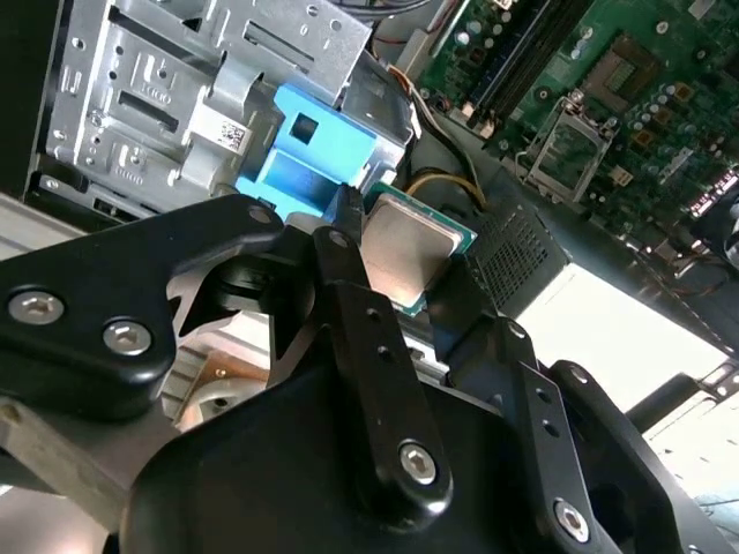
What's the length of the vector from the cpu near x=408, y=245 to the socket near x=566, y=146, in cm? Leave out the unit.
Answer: 25.1
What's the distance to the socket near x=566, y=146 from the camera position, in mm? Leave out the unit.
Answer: 345
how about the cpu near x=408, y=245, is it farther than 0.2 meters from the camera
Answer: no
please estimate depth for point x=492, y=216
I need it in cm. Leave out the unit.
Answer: 34.1
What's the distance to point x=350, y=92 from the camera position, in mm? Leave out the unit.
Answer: 235
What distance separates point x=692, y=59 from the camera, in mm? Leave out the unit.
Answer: 311
